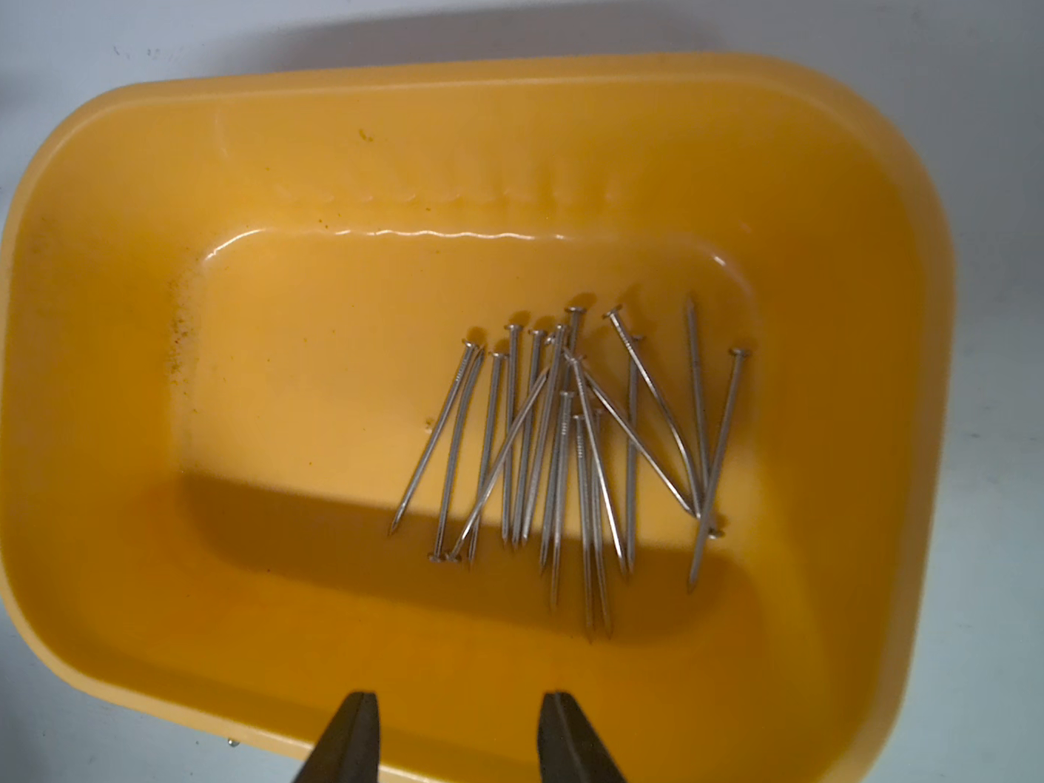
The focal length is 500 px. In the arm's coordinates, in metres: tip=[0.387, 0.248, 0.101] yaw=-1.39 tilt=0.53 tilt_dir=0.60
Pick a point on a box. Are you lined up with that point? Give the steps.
Box: pixel (89, 456)
Spot straight below the gripper: (513, 589)
Gap right in the image: about -0.144 m
Gap up in the image: about 0.043 m
Image right, in the arm's axes = (cos(yaw), sin(yaw)) = (cos(-1.39), sin(-1.39)) = (0.180, -0.984)
Image up, in the arm's axes = (-sin(yaw), cos(yaw)) = (0.984, 0.180)
Move = gap right * image right + gap up * image up = -0.144 * (0.180, -0.984) + 0.043 * (0.984, 0.180) = (0.016, 0.149) m
Target = tip + move = (0.387, 0.248) + (0.016, 0.149) = (0.403, 0.397) m
Length of the move = sqrt(0.016^2 + 0.149^2) = 0.150 m
Lined up (within 0.02 m)? 0.150 >= 0.02, so no
